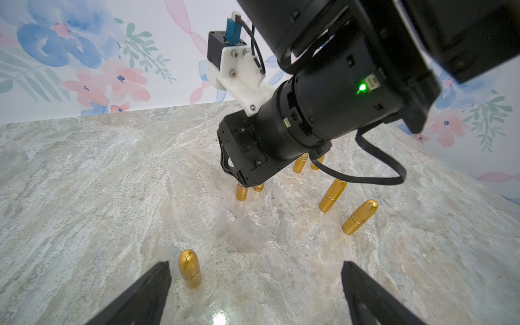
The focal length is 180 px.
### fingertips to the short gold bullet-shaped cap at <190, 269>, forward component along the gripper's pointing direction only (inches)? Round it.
2

